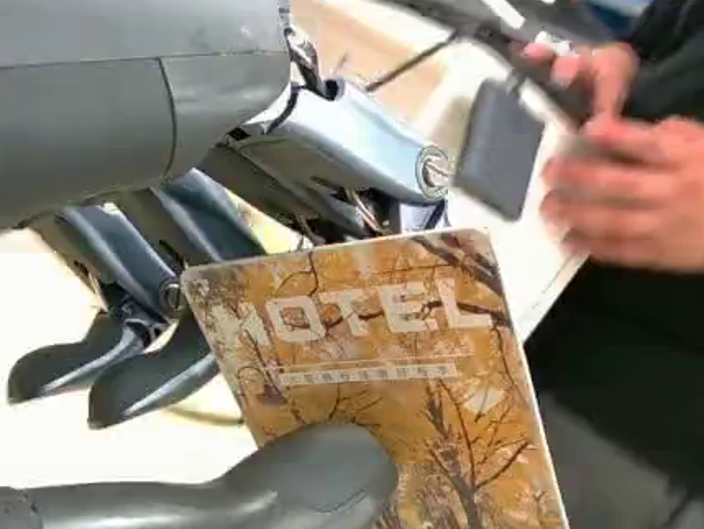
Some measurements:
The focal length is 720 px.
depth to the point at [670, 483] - 0.563 m
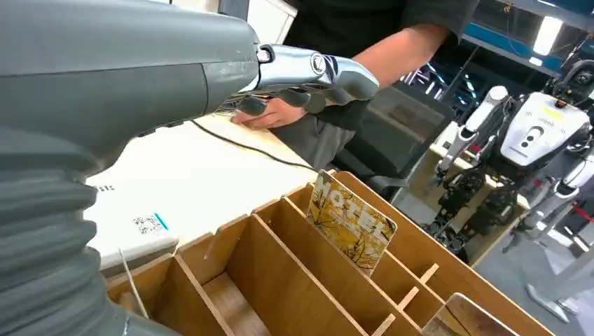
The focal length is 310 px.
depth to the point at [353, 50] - 0.611 m
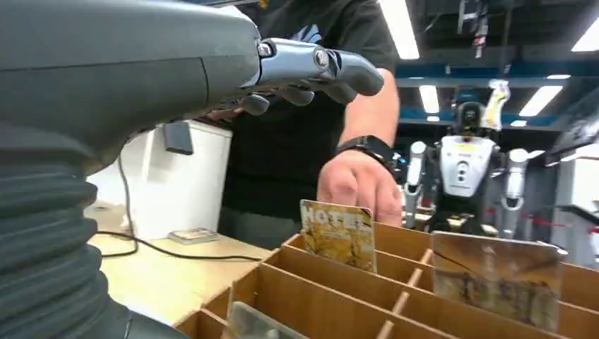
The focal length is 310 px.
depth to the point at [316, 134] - 0.703 m
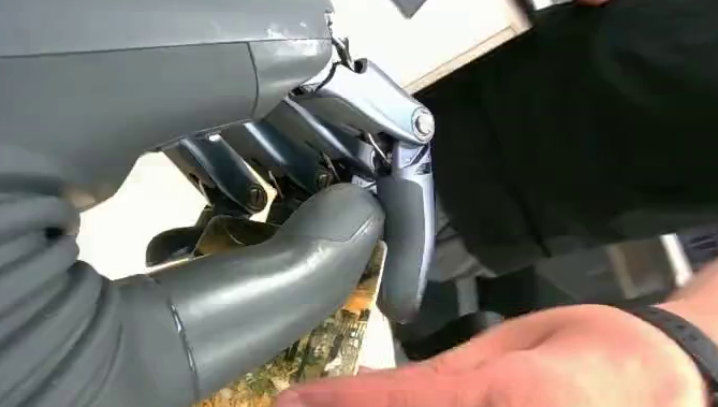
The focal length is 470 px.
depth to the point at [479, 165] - 0.570 m
